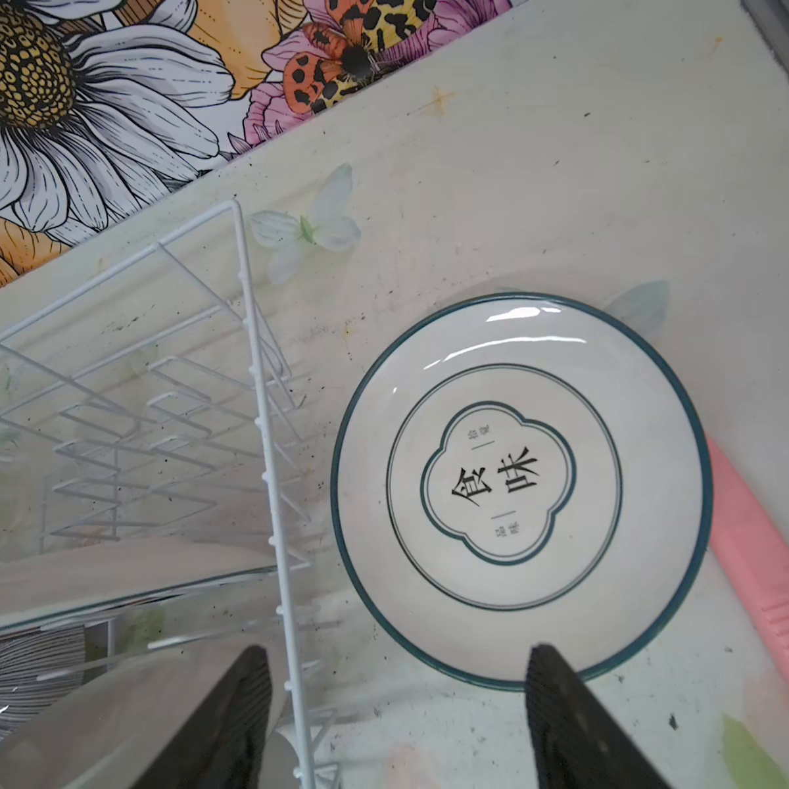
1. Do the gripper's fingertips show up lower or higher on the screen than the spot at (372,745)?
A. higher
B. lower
A
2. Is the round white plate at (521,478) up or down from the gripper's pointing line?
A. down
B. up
A
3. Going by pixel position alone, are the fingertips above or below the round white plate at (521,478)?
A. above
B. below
B
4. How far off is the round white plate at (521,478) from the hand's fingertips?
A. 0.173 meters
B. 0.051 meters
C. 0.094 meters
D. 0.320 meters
A
